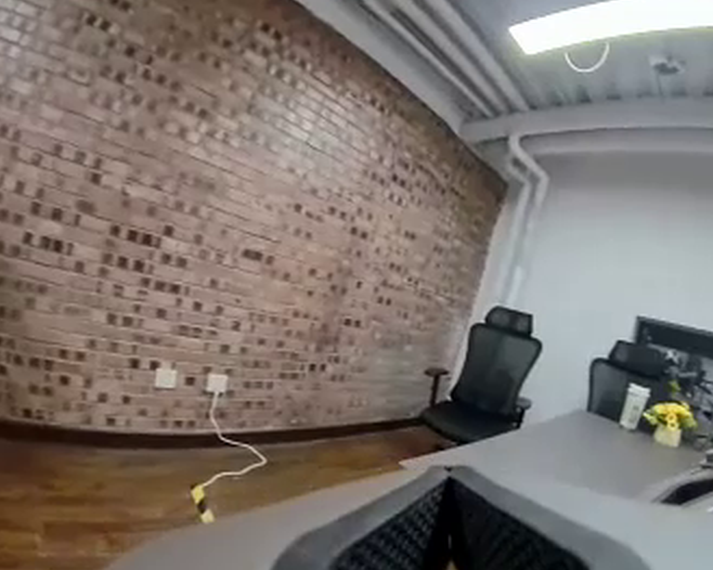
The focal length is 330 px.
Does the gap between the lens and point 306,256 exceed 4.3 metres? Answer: No
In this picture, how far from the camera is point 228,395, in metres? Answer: 1.640 metres
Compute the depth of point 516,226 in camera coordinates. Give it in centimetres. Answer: 226.7 centimetres
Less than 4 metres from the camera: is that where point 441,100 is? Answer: Yes
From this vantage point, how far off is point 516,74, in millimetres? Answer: 2017 millimetres
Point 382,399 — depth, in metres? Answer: 2.273 metres
